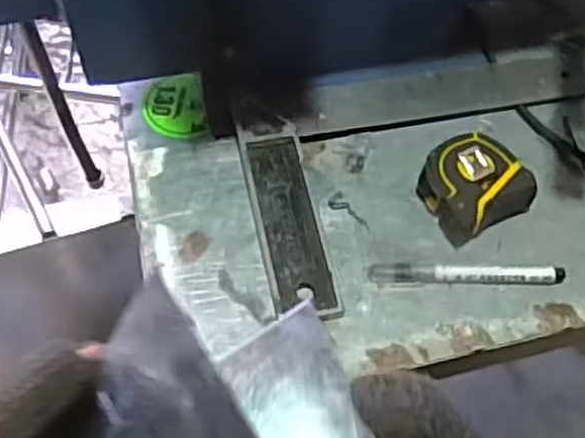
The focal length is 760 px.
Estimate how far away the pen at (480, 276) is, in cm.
53.3
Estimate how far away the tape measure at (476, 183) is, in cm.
56.2
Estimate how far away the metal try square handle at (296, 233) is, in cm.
54.2
